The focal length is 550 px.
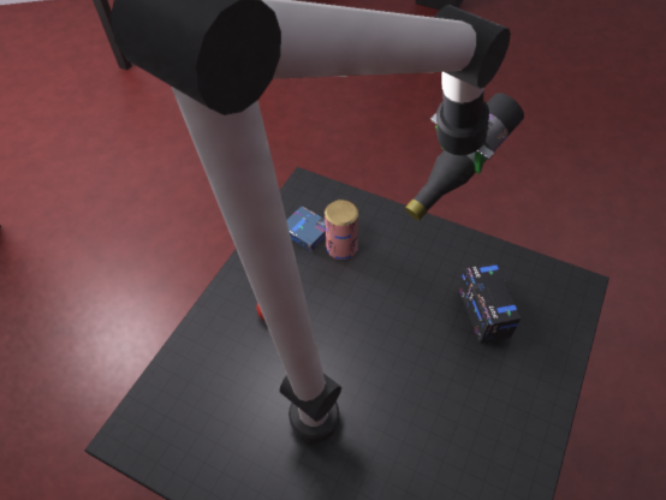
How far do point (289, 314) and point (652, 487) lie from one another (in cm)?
139.8

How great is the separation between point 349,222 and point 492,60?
20.28 inches

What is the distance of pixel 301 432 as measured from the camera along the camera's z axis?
90.7cm

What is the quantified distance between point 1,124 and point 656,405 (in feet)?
8.909

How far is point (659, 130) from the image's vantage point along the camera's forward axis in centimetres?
229.3

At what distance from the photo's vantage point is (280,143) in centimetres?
229.5

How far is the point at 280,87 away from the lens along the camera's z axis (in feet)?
8.254

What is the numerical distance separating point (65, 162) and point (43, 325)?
762 mm

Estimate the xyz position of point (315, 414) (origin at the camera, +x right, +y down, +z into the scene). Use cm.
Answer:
(-2.6, 24.3, 81.0)

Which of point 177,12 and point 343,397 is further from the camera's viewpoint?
point 343,397

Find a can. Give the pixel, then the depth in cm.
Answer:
(342, 230), 106.9 cm

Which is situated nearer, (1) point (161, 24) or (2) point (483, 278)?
(1) point (161, 24)

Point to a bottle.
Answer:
(464, 166)

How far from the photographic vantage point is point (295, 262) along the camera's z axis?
52.8 centimetres

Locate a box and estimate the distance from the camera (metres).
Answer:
(488,303), 0.998 metres

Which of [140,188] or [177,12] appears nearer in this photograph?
[177,12]

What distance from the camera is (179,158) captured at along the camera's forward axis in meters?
2.257

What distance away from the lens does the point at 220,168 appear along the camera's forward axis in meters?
0.382

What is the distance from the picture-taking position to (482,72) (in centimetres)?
58.2

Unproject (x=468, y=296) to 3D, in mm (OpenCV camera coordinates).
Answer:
(261, 89, 1052)
